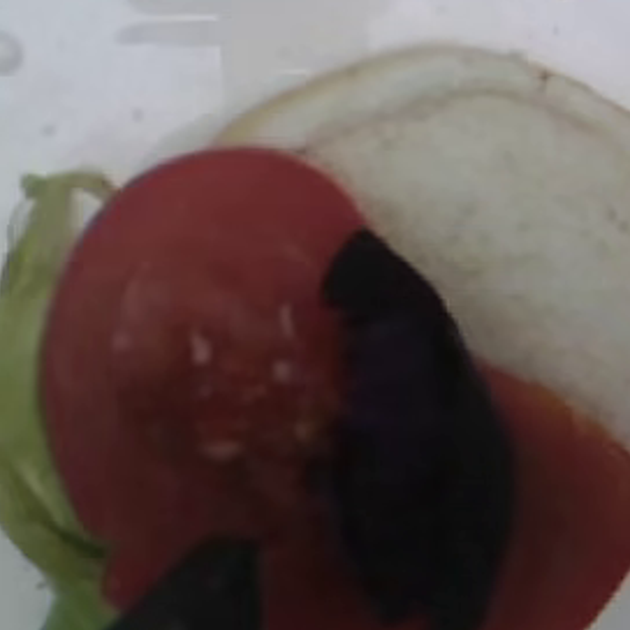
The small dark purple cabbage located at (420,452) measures 25 millimeters across.
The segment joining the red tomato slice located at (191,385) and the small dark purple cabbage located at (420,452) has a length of 31 millimeters.
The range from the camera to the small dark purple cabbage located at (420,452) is 138 millimeters.
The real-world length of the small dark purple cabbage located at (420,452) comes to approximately 50 millimeters.
